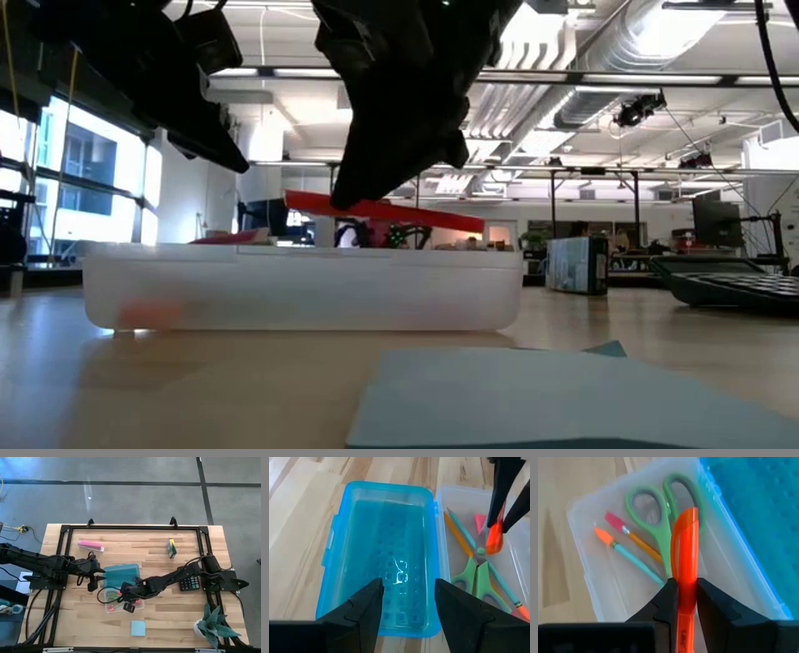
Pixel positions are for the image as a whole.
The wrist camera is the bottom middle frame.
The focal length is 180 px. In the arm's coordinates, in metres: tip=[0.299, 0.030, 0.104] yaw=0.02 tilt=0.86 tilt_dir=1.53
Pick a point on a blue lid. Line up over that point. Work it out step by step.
Blue lid: at (384, 549)
Going straight down, the gripper lands at: (396, 620)
Offset right in the image ≈ -0.019 m
Offset up in the image ≈ 0.097 m
Image right, in the arm's axes = (cos(yaw), sin(yaw)) = (cos(0.02), sin(0.02)) = (1.000, 0.020)
Image up, in the arm's axes = (-sin(yaw), cos(yaw)) = (-0.020, 1.000)
Move = offset right × image right + offset up × image up = -0.019 × (1.000, 0.020) + 0.097 × (-0.020, 1.000) = (-0.021, 0.097) m
New position = tip + move = (0.299, 0.030) + (-0.021, 0.097) = (0.278, 0.127) m
Length of the move = √((-0.021)² + 0.097²) = 0.099 m
Lined up before moving (within 0.02 m)? 0.099 ≥ 0.02, so no
